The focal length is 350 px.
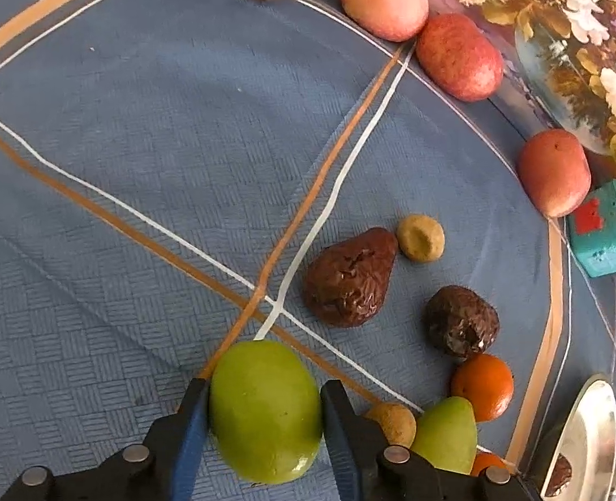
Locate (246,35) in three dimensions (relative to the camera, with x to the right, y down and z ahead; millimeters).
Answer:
(-32, -131, 179)

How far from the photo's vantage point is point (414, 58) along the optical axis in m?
0.250

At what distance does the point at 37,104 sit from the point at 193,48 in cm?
8.8

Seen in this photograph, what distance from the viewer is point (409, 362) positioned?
0.156 m

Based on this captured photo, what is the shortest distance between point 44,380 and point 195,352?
0.059m

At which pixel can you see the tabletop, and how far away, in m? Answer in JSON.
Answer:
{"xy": [58, 237], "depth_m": 0.108}

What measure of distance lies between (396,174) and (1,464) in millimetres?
232

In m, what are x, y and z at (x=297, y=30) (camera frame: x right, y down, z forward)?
(-0.002, -0.147, 0.199)

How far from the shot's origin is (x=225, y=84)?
161 mm

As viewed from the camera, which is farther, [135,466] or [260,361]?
[260,361]

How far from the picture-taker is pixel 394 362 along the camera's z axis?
0.502 feet

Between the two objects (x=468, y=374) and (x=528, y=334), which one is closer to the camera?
(x=468, y=374)

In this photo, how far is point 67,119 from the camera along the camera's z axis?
0.122 meters

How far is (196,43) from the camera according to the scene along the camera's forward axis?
6.43 inches

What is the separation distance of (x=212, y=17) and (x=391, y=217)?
161mm

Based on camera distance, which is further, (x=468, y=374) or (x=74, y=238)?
(x=468, y=374)

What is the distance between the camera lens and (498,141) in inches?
10.44

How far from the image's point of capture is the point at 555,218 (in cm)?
28.0
